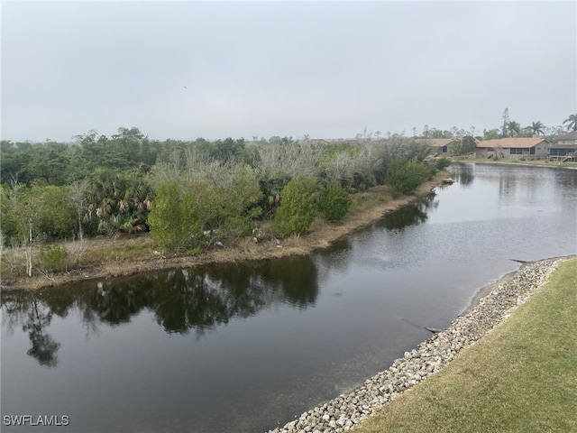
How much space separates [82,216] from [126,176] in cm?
458

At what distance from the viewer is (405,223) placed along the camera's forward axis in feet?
131

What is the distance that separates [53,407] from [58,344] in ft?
16.3

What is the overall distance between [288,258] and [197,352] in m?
12.8

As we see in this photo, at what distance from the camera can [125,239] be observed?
28406 millimetres

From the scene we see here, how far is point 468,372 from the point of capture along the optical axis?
1272 centimetres

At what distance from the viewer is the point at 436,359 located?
14.3 metres

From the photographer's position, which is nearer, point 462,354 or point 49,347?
point 462,354

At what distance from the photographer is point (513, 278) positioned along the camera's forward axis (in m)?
23.0

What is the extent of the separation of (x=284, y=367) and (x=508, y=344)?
8354 mm

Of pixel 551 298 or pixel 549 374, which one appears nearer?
pixel 549 374

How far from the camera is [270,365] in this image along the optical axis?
50.0 ft

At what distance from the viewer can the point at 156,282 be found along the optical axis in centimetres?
2388

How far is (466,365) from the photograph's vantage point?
1316cm

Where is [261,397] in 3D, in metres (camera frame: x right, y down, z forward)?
(-0.95, 6.22, 13.33)

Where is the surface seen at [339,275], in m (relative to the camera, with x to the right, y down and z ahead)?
(3.32, 3.84, 25.20)

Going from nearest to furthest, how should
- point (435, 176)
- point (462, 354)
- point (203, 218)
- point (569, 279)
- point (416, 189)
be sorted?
point (462, 354), point (569, 279), point (203, 218), point (416, 189), point (435, 176)

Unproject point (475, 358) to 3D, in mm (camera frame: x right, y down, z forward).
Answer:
(6579, 4994, 13617)

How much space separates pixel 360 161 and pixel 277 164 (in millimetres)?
15527

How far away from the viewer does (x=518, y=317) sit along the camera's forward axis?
54.3 feet

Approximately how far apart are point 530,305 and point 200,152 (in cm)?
4460

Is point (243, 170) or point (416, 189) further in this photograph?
point (416, 189)

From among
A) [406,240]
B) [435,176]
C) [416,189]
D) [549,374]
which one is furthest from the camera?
[435,176]
